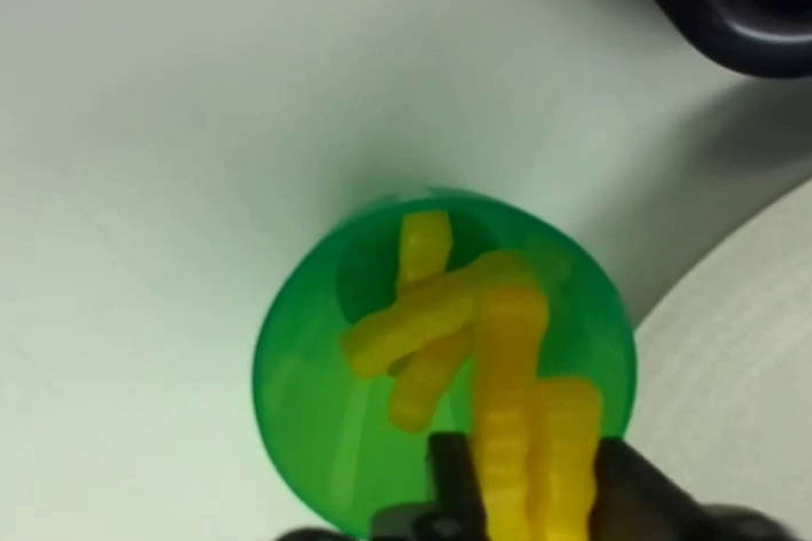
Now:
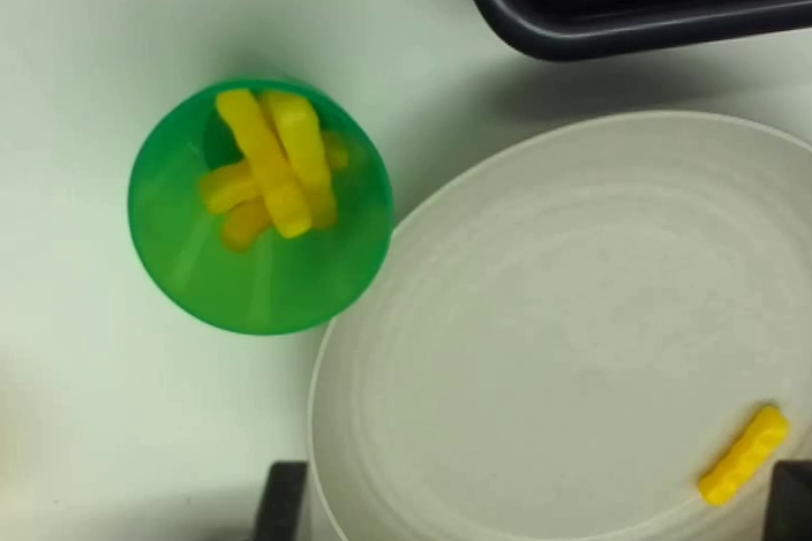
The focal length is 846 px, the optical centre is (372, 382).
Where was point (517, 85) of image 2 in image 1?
[743, 123]
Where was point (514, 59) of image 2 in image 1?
[737, 87]
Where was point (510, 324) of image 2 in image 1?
[790, 439]
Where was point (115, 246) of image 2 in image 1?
[255, 441]
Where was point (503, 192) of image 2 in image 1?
[752, 267]
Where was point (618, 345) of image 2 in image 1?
out of view
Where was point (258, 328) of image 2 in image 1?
hidden
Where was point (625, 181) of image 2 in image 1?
out of view
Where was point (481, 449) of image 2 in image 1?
out of view
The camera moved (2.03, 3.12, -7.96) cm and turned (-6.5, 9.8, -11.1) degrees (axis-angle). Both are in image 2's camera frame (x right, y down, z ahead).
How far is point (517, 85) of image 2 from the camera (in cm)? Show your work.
Match in image 1: (743, 123)
Lens distortion: small
With the camera's turn undone = (743, 123) rotated by (6.5, -9.8, 11.1) degrees = (641, 96)
Shift in x = 641 − 517 = 124 px
Pixels from centre = 641 − 372 = 269 px
Depth = (focal length × move right − pixels from centre × move ahead) ÷ shift = (846 × 2.03 − 269 × (-7.96)) ÷ 124 = (1717.38 − (-2141.24)) ÷ 124 = 3858.62 ÷ 124 = 31.1 cm
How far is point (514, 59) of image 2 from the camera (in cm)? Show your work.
Match in image 1: (737, 87)
Lens distortion: small
With the camera's turn undone = (737, 87) rotated by (6.5, -9.8, 11.1) degrees = (644, 60)
Shift in x = 644 − 514 = 130 px
Pixels from centre = 644 − 372 = 272 px
Depth = (focal length × move right − pixels from centre × move ahead) ÷ shift = (846 × 2.03 − 272 × (-7.96)) ÷ 130 = (1717.38 − (-2165.12)) ÷ 130 = 3882.5 ÷ 130 = 29.9 cm
